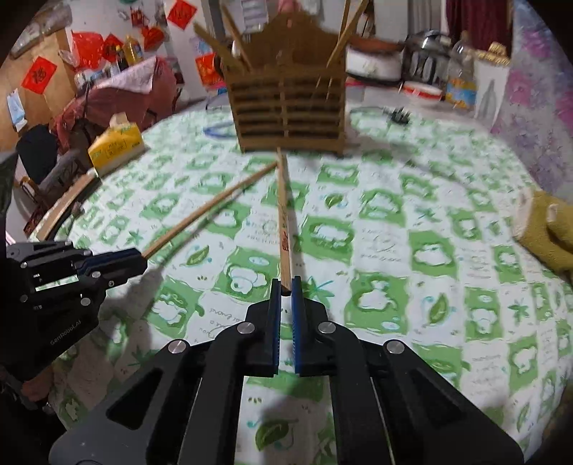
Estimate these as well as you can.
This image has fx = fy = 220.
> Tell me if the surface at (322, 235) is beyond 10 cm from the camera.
yep
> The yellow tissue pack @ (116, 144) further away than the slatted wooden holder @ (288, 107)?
yep
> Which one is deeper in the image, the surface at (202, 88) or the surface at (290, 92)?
the surface at (202, 88)
